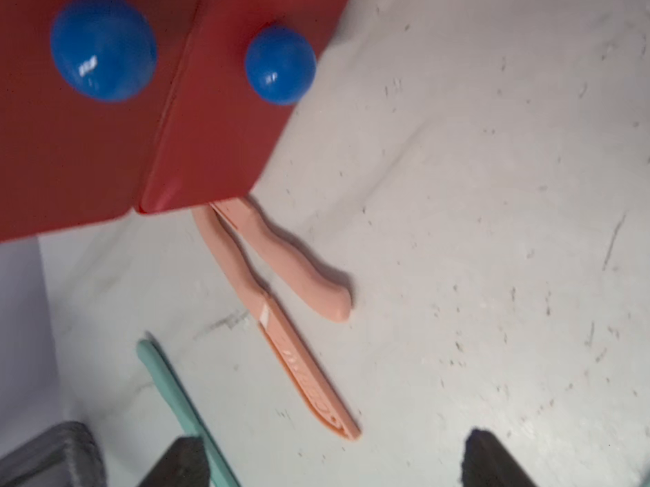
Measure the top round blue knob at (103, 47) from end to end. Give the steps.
Real size ≈ 3.1 cm
Opposite edges: (68, 83), (139, 12)
Size in the image = √((139 - 68)² + (83 - 12)²) = 100 px
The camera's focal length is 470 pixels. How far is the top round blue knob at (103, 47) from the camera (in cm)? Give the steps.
Depth = focal length × real size / size in the image = 470 × 3.1 / 100 = 14.6 cm
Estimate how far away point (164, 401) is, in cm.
39.2
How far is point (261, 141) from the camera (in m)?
0.251
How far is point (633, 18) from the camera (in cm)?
15.0
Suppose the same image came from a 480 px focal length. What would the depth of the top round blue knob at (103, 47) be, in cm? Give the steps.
Depth = focal length × real size / size in the image = 480 × 3.1 / 100 = 14.9 cm
